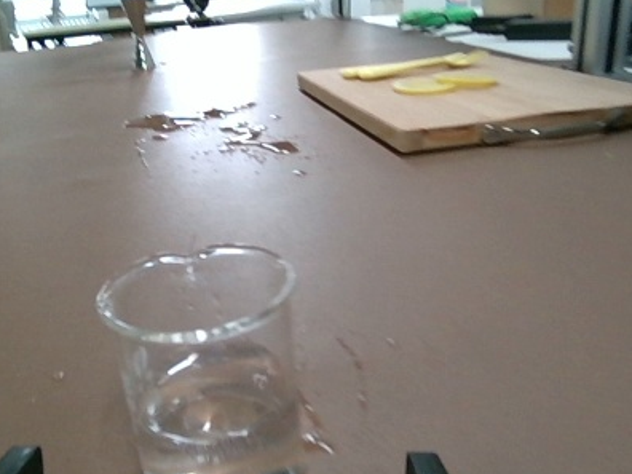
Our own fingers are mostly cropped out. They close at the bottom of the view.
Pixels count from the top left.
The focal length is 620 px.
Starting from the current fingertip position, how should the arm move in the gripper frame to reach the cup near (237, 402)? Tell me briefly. Estimate: 0.0 cm right, 0.4 cm up and 3.3 cm forward.
